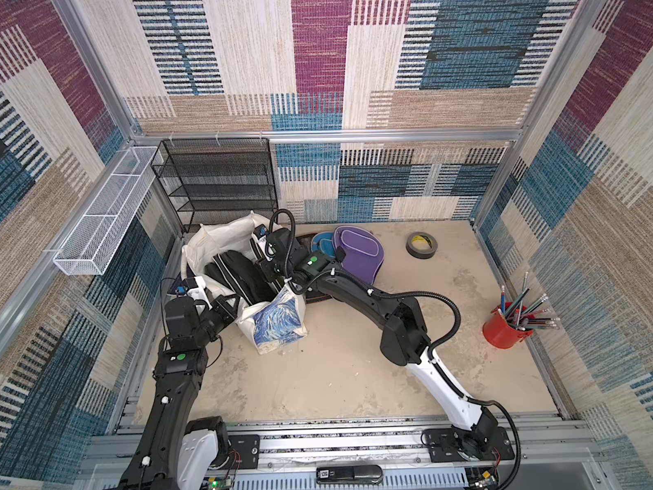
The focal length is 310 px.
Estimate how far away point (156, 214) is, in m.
1.121
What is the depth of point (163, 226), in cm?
116.8
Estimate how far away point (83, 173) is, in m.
0.765
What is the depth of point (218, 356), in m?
0.702
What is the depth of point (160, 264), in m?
1.135
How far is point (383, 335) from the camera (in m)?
0.602
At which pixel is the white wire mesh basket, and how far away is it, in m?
(90, 248), 0.714 m
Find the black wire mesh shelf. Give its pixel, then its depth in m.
(202, 179), 1.100 m
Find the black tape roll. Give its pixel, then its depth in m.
(419, 245), 1.155 m
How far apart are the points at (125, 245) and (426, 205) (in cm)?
105.6
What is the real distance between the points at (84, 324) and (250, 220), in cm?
48.1
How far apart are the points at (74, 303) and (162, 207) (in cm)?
49.1
